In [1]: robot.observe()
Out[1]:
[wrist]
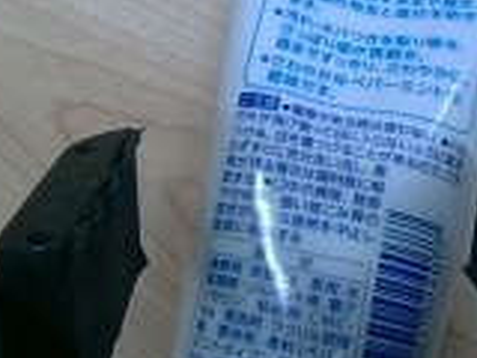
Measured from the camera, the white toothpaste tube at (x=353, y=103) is 120 millimetres away.
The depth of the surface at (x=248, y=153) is 121 millimetres.
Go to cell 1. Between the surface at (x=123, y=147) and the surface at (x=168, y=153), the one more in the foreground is the surface at (x=123, y=147).
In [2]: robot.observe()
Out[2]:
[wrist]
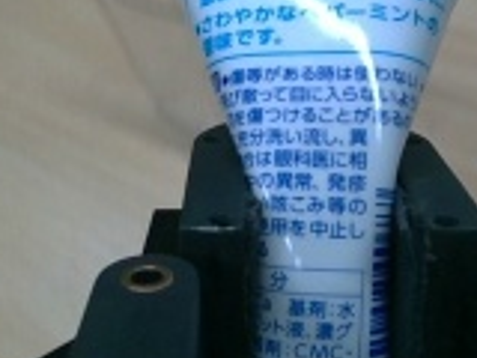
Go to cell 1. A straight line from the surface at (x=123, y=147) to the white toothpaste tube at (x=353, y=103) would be 48 millimetres long.
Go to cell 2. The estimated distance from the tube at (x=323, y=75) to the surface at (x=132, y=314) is 39 millimetres.
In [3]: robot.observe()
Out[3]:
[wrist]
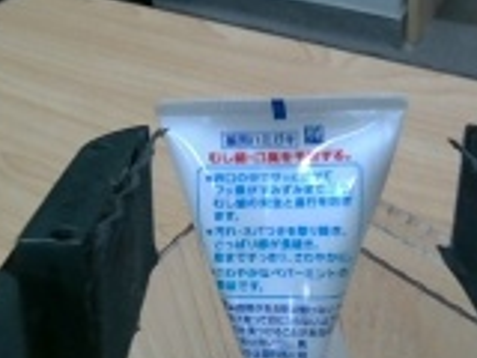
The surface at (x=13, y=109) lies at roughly 428 millimetres from the camera.
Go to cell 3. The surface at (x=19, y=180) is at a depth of 376 millimetres.
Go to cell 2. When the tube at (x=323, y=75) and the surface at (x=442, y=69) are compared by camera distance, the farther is the surface at (x=442, y=69).
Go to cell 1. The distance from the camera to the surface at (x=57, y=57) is 136 millimetres.
